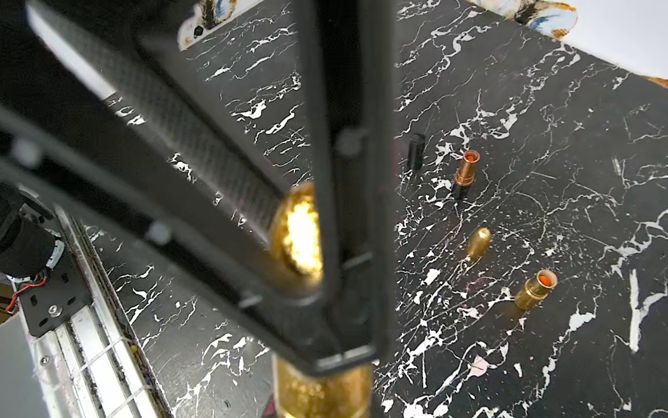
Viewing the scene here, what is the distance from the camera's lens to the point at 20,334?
0.39 meters

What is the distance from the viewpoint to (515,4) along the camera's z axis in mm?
566

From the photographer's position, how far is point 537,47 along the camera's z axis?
533 mm

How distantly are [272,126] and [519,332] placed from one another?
1.321 ft

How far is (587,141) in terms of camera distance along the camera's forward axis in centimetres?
43.8

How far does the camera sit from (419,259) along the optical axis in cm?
38.7

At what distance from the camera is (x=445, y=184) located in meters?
0.43

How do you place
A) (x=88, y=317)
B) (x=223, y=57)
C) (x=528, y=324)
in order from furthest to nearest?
(x=223, y=57), (x=88, y=317), (x=528, y=324)

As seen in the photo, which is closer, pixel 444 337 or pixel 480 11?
pixel 444 337

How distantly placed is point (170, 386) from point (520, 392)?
0.34 m

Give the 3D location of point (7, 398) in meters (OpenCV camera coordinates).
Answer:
(-0.355, 0.192, 0.360)

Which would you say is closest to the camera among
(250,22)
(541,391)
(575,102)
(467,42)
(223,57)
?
(541,391)

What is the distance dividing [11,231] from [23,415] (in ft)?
0.61

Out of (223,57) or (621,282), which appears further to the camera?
(223,57)

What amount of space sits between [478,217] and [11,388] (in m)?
0.55

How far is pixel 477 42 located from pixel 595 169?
261 mm

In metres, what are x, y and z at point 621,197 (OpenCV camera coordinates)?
(0.328, -0.012, 0.395)

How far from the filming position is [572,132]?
1.468ft

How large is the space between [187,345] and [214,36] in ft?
1.74

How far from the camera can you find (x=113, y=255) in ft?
1.43

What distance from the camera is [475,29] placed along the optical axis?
57.0 cm

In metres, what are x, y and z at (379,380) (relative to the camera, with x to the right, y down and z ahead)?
(0.043, 0.156, 0.331)
